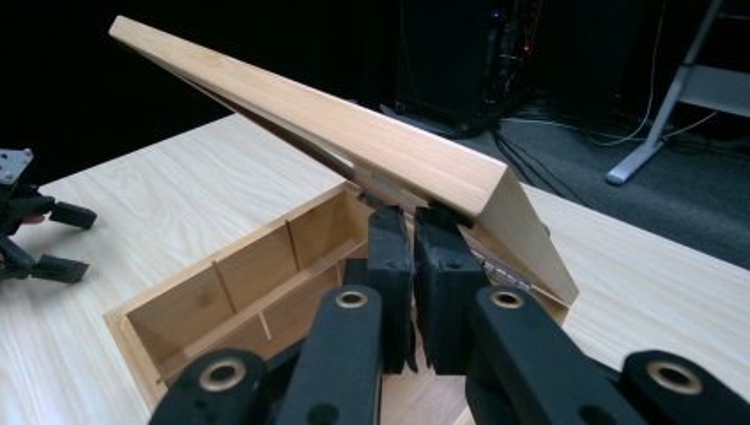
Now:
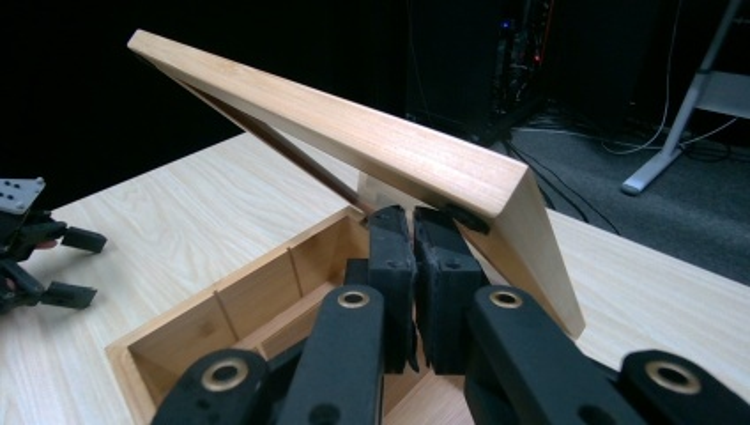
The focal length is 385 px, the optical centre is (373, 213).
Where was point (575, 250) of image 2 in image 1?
[565, 228]
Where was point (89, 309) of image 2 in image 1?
[80, 283]
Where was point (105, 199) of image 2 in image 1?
[93, 176]
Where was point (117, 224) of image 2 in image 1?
[107, 200]
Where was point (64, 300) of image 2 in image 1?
[55, 273]
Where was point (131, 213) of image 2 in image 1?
[121, 190]
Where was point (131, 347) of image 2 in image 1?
[130, 315]
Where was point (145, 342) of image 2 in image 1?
[143, 311]
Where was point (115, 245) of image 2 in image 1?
[106, 221]
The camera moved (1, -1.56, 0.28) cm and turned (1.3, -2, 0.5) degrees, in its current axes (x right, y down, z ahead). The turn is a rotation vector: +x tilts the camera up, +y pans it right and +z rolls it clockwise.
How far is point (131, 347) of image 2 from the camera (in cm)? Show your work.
Same point in image 1: (130, 315)
Lens distortion: small
Without the rotation = (130, 315) rotated by (-1.3, 2, -0.5) degrees = (148, 324)
Disparity in y = 324 − 347 = -23 px
Pixels from centre = 324 − 213 = 111 px
Depth = (focal length × move down − pixels from centre × move ahead) ÷ disparity = (385 × (-1.56) − 111 × 0.28) ÷ (-23) = (-600.6 − 31.08) ÷ (-23) = -631.68 ÷ (-23) = 27.5 cm
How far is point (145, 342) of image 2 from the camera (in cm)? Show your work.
Same point in image 1: (143, 311)
Lens distortion: small
Without the rotation = (143, 311) rotated by (-1.3, 2, -0.5) degrees = (160, 320)
Disparity in y = 320 − 342 = -22 px
Pixels from centre = 320 − 213 = 107 px
Depth = (focal length × move down − pixels from centre × move ahead) ÷ disparity = (385 × (-1.56) − 107 × 0.28) ÷ (-22) = (-600.6 − 29.96) ÷ (-22) = -630.56 ÷ (-22) = 28.7 cm
